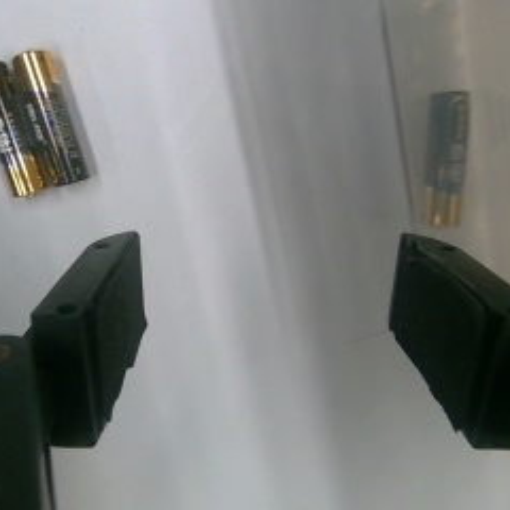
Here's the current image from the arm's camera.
Q1. wondering how long the black-and-gold battery at pixel (58, 149) is
Answer in cm.
A1. 4.8 cm

Q2. What width must the gripper clear to close on the black-and-gold battery at pixel (58, 149) in cm?
A2. 1.5 cm

Q3. Find the depth of the black-and-gold battery at pixel (58, 149). Answer in cm.
A3. 17.2 cm

